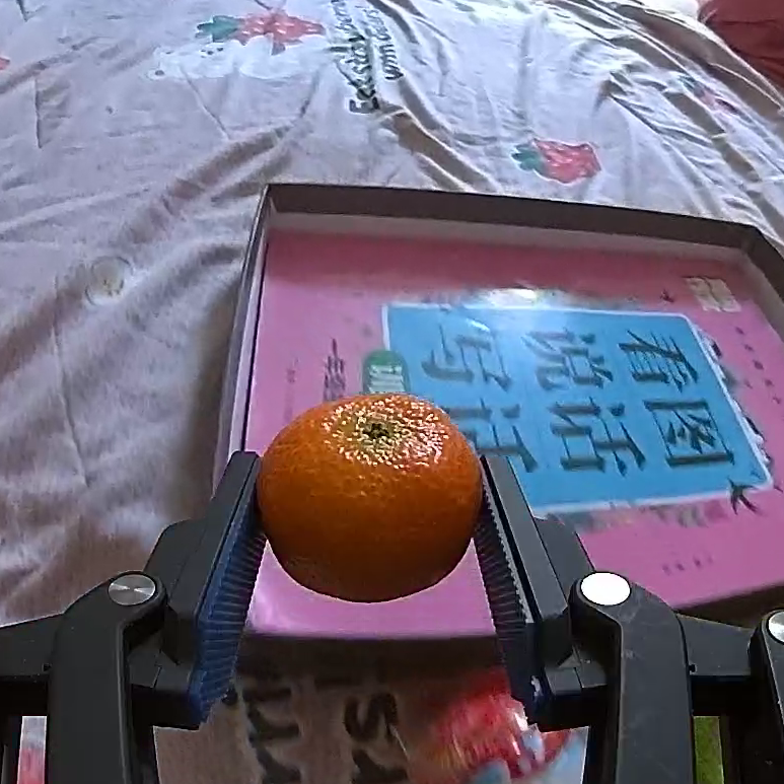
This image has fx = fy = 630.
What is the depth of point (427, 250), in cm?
33.1
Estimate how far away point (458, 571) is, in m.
0.200
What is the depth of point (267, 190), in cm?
31.2
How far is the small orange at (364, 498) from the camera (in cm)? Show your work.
Physical span ≈ 3.7 cm
Edges: (263, 521), (480, 473)
Apparent span = √((480 - 263)² + (521 - 473)²) = 222 px
Distance = focal length · physical span / apparent span = 630 · 3.7 / 222 = 10.5 cm
